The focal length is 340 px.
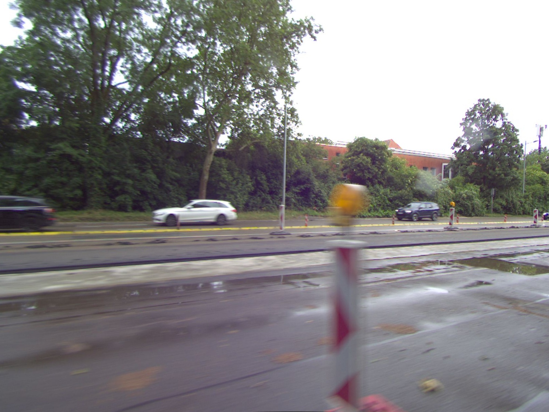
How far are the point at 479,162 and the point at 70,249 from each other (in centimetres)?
5052

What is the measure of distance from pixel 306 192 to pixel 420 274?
2436cm

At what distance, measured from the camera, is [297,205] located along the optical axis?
28981mm

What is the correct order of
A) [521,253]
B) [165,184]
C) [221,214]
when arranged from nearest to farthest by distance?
[521,253] < [221,214] < [165,184]

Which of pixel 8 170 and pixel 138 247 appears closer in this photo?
pixel 138 247

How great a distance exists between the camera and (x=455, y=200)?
38.3m

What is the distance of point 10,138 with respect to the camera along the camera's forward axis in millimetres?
24941

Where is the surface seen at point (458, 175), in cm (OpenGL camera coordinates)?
(2255, 362, -4004)

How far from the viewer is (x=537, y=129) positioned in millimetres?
56186

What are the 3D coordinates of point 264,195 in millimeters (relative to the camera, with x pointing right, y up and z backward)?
(-849, 869, -28472)

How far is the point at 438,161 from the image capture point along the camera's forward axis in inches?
1882

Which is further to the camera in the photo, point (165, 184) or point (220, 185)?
point (220, 185)

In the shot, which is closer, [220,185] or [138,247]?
[138,247]

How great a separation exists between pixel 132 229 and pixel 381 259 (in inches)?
417

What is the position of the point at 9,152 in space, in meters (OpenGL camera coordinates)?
(-15.82, 3.10, -21.41)

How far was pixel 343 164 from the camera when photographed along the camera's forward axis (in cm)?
3787

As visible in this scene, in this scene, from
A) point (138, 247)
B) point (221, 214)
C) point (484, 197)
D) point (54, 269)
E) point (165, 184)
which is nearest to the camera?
point (54, 269)

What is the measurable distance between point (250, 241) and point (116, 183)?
1438cm

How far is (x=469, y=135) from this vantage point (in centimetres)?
4231

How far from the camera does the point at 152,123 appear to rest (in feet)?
82.1

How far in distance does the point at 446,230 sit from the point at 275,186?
48.9 ft

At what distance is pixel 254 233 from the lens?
1307 cm

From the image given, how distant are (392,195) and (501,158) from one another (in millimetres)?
17379
